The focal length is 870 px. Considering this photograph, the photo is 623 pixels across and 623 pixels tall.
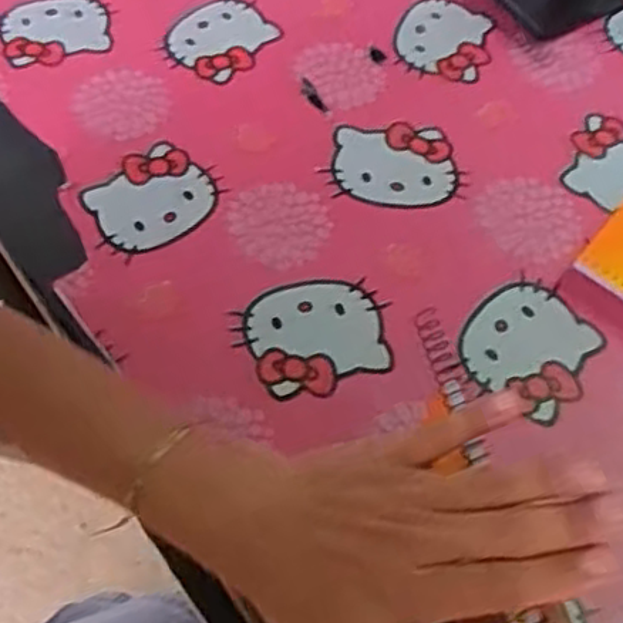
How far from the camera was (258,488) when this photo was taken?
39.5 cm

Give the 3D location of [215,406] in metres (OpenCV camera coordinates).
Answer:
(-0.053, 0.052, 0.490)

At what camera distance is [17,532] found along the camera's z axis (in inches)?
53.51

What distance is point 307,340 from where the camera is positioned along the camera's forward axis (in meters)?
0.52

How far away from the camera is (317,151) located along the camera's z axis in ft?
1.93

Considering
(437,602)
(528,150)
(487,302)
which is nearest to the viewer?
(437,602)

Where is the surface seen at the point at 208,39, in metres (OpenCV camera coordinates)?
(-0.078, -0.205, 0.638)

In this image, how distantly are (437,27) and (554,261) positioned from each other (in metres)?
0.22

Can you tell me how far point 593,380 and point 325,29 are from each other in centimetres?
32.2

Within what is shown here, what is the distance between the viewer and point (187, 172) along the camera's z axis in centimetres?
57.3

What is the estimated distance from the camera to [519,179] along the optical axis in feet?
1.91

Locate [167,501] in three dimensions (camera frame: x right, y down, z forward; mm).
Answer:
(-64, 83, 396)

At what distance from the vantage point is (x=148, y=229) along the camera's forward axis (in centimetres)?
55.1

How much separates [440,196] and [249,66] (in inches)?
6.90

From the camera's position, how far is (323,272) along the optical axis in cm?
54.1

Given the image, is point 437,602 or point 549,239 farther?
point 549,239

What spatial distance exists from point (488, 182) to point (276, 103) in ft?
0.52

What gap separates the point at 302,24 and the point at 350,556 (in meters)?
0.42

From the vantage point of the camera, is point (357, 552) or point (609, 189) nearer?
point (357, 552)

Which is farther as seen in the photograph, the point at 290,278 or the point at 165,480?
the point at 290,278

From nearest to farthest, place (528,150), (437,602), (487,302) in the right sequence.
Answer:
(437,602) → (487,302) → (528,150)

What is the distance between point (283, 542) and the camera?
15.30 inches

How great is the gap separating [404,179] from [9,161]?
269 mm
